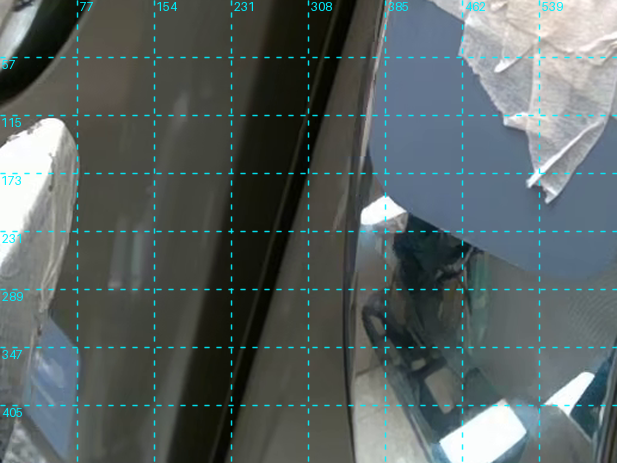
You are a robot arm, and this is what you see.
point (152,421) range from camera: 42.1 centimeters
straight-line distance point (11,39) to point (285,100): 14.4 centimeters
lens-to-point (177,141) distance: 32.5 centimeters
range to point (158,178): 33.6 centimeters
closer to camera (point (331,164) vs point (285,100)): point (331,164)
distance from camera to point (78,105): 34.2 centimeters
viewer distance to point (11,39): 36.3 centimeters
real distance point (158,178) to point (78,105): 5.0 centimeters
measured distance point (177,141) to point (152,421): 17.0 centimeters
